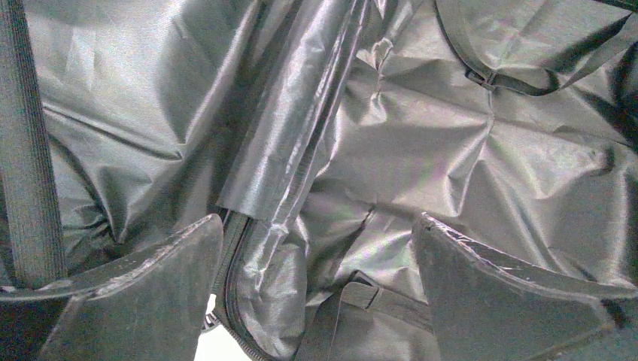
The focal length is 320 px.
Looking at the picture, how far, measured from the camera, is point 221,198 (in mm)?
234

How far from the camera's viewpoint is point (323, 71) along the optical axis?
0.29 meters

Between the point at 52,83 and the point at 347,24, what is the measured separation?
9.73 inches

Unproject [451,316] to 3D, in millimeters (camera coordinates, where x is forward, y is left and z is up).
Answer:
(105, -43, -44)

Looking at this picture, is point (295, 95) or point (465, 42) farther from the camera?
point (465, 42)

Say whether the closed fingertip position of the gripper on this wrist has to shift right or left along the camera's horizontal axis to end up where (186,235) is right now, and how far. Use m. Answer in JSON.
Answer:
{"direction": "left", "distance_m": 0.046}

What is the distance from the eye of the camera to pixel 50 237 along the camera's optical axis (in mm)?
181

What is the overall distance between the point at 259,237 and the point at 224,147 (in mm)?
93

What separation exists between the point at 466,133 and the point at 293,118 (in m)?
0.19

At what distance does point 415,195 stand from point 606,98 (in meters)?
0.26

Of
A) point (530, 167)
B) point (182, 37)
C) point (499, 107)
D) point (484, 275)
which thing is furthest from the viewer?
point (499, 107)

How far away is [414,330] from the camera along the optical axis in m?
0.30

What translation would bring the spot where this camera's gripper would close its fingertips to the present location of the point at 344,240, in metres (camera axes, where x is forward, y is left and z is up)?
(0.164, -0.025, -0.039)

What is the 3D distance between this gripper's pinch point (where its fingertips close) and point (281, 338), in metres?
0.14

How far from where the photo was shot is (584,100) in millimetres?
370

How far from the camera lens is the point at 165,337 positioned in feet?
0.31

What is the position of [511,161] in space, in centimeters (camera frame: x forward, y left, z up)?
(33.5, -19.9, 2.1)

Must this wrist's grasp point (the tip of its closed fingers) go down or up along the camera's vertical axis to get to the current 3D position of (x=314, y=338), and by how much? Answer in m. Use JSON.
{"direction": "down", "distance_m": 0.105}

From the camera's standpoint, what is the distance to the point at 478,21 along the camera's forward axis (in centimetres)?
36.5

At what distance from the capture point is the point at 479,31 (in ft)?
1.22

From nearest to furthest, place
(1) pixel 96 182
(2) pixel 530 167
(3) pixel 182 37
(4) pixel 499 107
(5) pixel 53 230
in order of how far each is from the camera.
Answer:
1. (5) pixel 53 230
2. (1) pixel 96 182
3. (3) pixel 182 37
4. (2) pixel 530 167
5. (4) pixel 499 107

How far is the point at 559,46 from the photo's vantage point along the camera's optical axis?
359 mm

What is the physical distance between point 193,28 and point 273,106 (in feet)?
0.39

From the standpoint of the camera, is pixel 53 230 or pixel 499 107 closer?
pixel 53 230

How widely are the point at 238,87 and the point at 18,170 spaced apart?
176mm

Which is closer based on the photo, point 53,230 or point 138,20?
point 53,230

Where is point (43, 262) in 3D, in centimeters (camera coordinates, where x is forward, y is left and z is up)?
(17.7, 15.4, -4.5)
